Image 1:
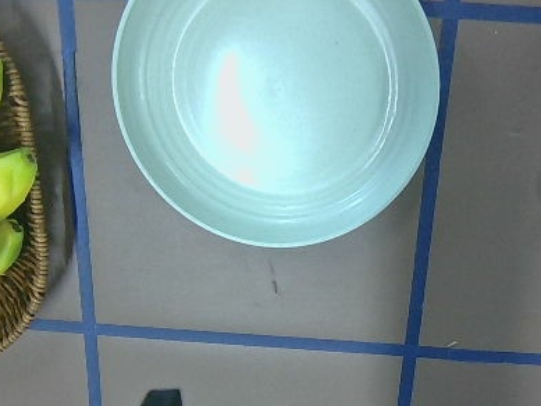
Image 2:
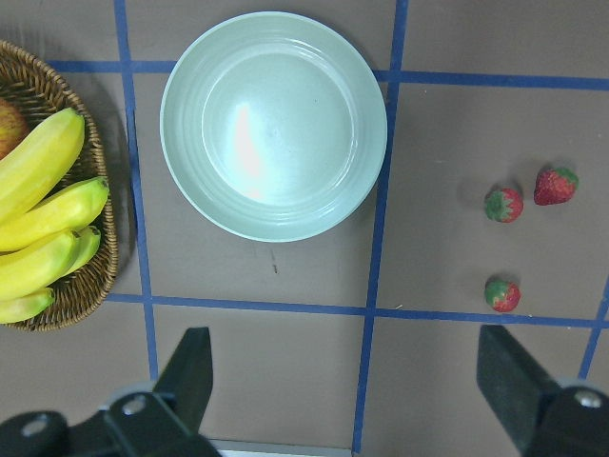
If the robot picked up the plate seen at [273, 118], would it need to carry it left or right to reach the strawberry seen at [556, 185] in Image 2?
right

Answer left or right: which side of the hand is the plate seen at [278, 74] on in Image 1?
left

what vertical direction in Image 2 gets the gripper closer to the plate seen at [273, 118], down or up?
up

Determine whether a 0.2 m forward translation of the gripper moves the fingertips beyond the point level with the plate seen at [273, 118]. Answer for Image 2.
no

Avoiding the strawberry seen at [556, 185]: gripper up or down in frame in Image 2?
down

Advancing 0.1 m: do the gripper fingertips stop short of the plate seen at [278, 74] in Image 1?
yes

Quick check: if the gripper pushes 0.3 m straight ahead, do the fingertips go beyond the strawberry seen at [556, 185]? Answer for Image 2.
yes

